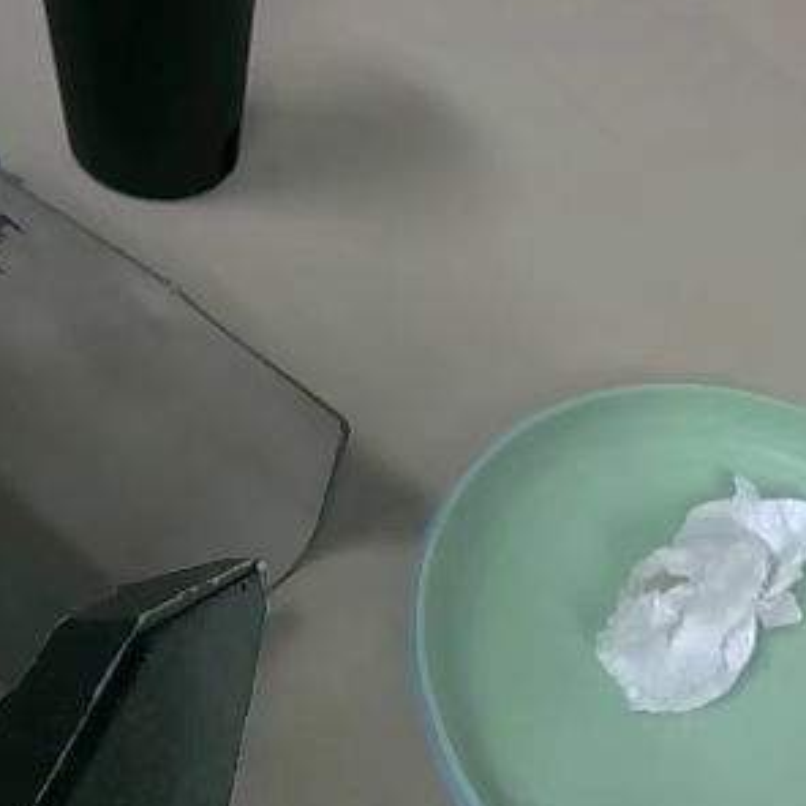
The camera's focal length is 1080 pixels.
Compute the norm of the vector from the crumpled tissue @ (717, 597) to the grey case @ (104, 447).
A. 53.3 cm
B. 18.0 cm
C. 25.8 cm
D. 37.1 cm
B.
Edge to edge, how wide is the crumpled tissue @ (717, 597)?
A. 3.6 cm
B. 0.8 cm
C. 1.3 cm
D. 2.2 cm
A.
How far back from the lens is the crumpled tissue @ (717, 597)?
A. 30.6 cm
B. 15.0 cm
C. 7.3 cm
A.
